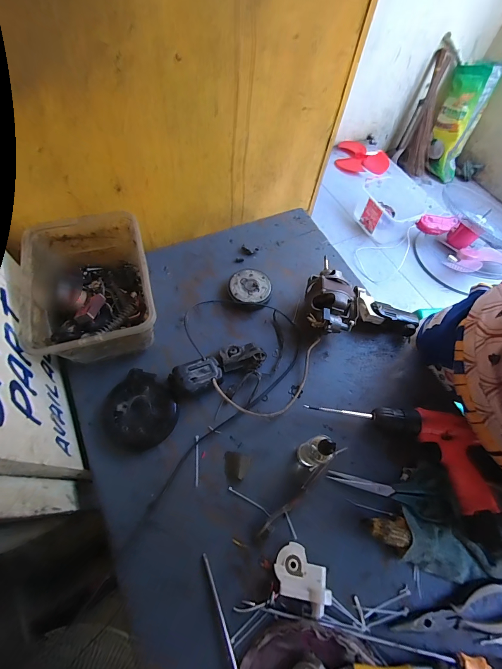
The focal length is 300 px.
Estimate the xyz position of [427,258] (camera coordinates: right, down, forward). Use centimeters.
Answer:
(93.6, -40.2, 159.1)

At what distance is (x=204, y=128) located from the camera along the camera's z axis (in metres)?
0.632

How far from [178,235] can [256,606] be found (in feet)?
2.667

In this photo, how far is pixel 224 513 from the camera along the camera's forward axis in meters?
0.475

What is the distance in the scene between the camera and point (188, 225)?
839mm

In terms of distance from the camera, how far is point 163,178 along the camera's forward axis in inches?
26.70

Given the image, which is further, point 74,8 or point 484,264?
point 484,264

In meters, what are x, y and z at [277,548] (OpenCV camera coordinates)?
(0.040, 0.322, 0.452)

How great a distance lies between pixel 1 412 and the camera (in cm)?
34.3

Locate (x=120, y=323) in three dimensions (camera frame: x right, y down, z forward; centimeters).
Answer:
(-23.3, -1.9, 53.5)

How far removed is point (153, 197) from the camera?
704 millimetres

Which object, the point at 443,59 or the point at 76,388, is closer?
the point at 76,388

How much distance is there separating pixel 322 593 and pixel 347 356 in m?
0.386

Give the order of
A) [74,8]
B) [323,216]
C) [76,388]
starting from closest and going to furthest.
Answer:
[74,8]
[76,388]
[323,216]

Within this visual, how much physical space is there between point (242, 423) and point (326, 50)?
0.821 metres

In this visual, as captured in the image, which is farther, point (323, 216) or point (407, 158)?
point (407, 158)

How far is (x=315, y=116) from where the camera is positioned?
0.797 m

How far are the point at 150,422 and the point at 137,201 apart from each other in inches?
19.37

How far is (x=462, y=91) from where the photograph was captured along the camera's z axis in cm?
195.7

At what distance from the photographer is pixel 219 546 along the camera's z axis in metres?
0.457

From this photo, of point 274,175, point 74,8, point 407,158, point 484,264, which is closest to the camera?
point 74,8

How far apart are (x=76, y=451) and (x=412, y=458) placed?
1.879ft

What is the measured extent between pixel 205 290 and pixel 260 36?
48.4 cm
